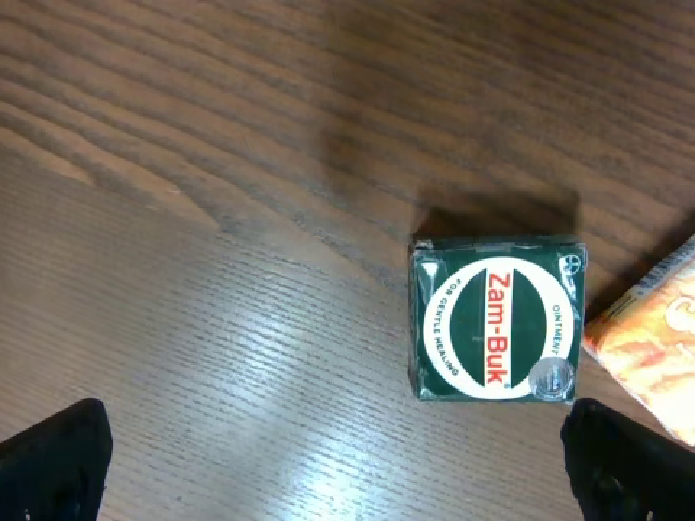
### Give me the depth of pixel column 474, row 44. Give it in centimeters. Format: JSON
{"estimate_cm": 18.3}

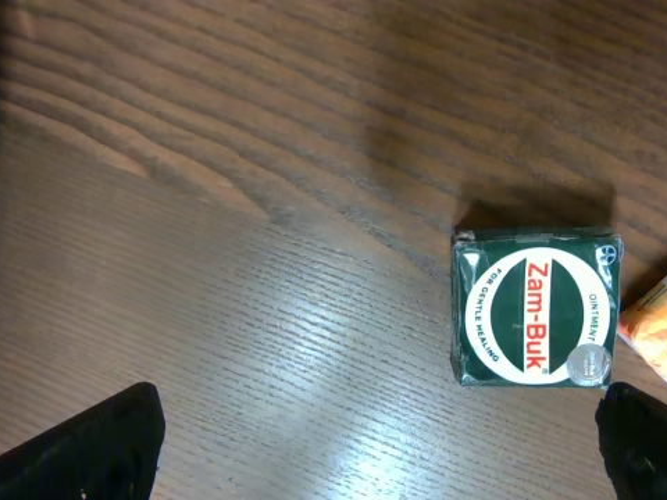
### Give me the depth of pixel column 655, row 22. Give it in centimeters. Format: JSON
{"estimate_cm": 16.3}

